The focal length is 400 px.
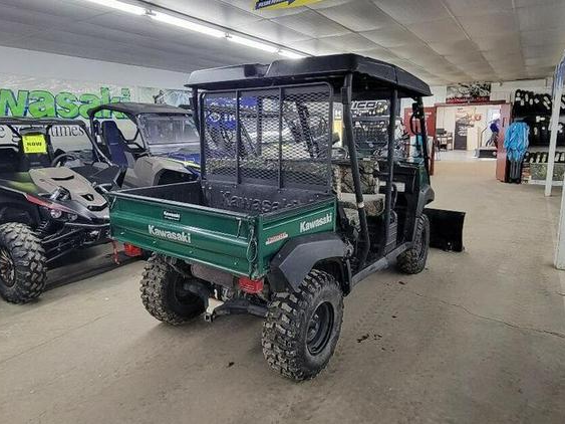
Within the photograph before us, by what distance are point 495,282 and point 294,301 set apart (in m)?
2.72

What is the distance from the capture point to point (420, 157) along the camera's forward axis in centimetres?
430

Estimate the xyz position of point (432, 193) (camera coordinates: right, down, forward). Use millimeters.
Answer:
(1582, -197, 4270)

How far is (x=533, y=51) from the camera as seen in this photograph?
30.5ft

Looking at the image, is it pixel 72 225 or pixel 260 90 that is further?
pixel 72 225

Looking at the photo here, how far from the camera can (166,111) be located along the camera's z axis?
6.05 metres

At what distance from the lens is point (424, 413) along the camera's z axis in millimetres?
2219

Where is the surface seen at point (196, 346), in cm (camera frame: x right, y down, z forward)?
(-63, 98, 294)

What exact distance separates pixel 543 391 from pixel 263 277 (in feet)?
5.88

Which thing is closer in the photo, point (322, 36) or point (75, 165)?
point (75, 165)

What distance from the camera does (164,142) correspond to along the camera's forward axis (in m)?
6.08

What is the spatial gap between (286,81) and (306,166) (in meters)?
0.59

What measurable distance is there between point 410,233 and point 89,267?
3563 mm

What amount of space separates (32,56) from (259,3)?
5456 mm

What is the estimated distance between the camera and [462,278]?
166 inches

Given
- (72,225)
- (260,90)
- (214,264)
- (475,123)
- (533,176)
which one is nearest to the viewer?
(214,264)

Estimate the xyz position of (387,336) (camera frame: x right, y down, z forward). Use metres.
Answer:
(0.80, 0.94, 3.05)

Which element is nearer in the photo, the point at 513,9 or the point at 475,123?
the point at 513,9

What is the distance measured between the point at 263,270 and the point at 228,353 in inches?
39.1

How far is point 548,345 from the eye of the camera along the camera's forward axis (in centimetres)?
290

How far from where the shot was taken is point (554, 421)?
2144mm

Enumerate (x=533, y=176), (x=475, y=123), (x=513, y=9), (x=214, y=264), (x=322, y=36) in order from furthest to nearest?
(x=475, y=123) → (x=533, y=176) → (x=322, y=36) → (x=513, y=9) → (x=214, y=264)

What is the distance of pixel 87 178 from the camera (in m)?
5.12
